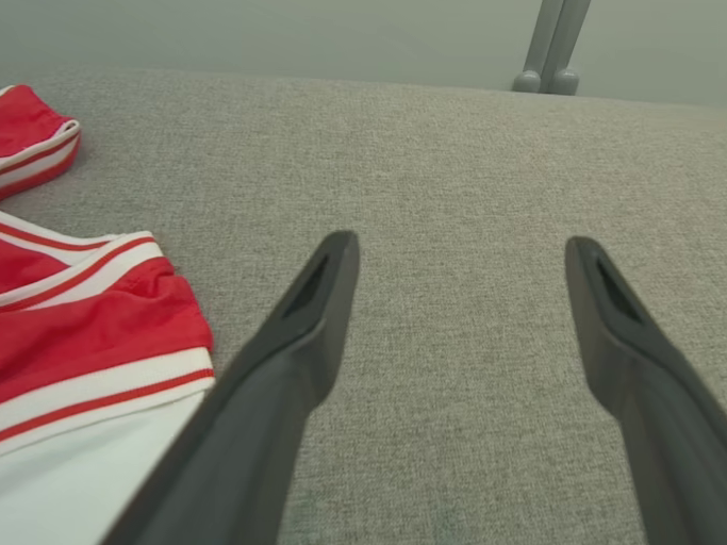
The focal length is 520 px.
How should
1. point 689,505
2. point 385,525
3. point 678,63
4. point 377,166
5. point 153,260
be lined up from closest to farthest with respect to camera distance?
1. point 689,505
2. point 385,525
3. point 153,260
4. point 377,166
5. point 678,63

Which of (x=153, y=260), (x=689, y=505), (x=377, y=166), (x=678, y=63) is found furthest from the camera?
(x=678, y=63)

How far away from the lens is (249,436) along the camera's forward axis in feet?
0.239

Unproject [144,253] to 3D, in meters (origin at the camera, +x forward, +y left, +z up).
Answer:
(0.212, 0.083, 0.008)

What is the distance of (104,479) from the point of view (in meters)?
0.168

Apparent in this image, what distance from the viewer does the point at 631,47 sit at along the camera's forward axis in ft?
2.062

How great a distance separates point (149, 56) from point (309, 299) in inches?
21.56

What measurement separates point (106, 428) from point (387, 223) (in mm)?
134

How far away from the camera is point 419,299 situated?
216 mm

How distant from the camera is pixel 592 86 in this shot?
2.204 ft

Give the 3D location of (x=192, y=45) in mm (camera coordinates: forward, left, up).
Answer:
(541, 176, 235)

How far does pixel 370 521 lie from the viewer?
0.539 feet

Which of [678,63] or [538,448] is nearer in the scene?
[538,448]

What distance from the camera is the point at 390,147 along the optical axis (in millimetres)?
286

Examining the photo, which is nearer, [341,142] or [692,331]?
[692,331]

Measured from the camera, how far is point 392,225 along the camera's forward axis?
0.798 feet

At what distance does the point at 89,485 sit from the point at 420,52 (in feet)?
1.815

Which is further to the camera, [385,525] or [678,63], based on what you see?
[678,63]

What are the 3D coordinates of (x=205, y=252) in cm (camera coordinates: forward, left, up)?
(22.7, 6.5, 0.9)

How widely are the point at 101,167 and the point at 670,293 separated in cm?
27.5

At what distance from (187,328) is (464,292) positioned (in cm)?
10.8

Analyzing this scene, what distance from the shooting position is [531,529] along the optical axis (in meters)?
0.163

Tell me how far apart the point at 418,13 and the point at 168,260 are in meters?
0.457
